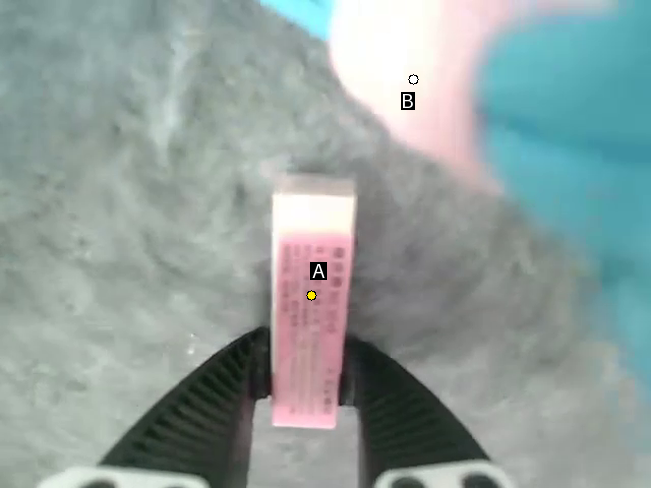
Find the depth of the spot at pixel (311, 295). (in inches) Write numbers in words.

Four inches

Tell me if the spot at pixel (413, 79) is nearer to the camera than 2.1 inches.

Nope

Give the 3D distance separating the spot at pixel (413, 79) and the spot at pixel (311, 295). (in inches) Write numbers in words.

Two inches

